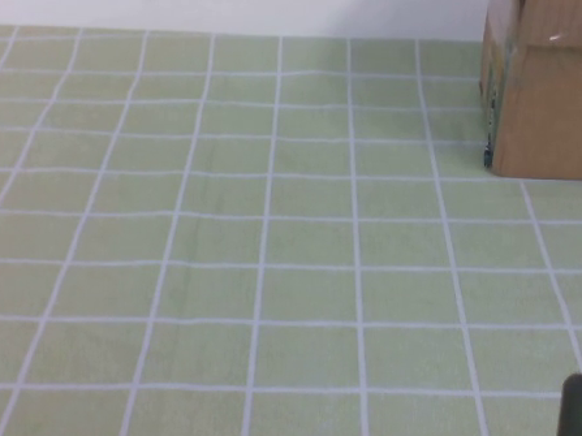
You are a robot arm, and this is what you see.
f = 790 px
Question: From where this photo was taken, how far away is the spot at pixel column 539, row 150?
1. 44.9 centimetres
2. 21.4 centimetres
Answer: 1. 44.9 centimetres

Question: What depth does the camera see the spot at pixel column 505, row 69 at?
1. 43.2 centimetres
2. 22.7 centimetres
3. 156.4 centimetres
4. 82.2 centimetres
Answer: 1. 43.2 centimetres

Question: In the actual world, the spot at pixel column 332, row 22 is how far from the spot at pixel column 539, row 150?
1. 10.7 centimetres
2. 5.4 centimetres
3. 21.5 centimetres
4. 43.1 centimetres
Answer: 3. 21.5 centimetres

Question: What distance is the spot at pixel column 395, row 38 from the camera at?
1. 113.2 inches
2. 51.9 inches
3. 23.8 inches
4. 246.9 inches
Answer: 3. 23.8 inches

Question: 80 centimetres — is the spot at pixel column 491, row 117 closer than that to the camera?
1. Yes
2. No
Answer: 1. Yes

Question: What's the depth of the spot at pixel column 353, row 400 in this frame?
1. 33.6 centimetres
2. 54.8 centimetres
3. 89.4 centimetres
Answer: 1. 33.6 centimetres

